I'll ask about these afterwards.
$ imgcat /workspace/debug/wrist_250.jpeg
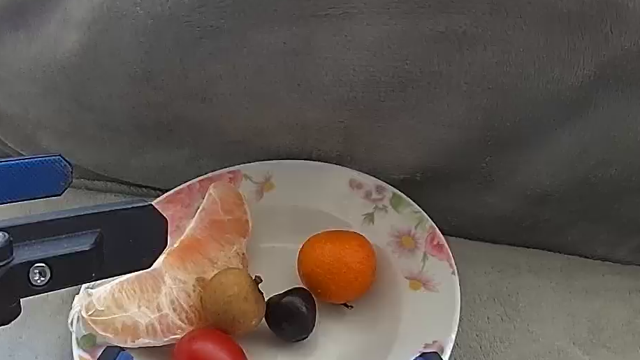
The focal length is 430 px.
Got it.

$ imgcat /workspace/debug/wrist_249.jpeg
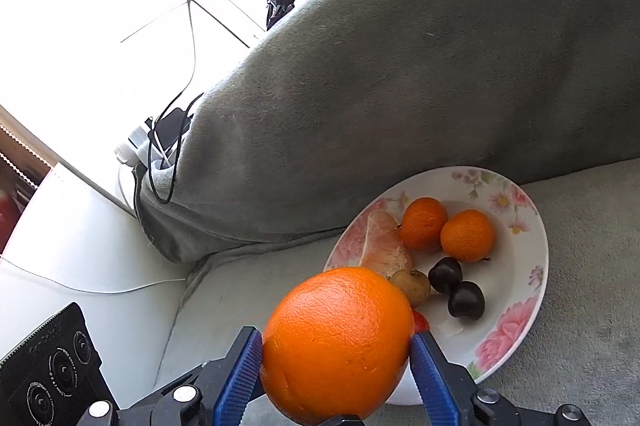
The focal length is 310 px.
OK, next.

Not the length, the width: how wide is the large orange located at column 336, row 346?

5.7 cm.

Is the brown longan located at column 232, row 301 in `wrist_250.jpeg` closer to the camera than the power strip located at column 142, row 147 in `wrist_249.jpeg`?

Yep.

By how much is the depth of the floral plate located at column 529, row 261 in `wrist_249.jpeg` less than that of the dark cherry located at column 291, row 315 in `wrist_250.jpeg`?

3.7 cm.

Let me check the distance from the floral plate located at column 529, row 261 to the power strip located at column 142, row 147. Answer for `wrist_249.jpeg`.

47.5 cm.

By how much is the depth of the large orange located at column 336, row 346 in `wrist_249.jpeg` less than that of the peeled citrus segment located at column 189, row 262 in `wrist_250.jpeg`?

9.5 cm.

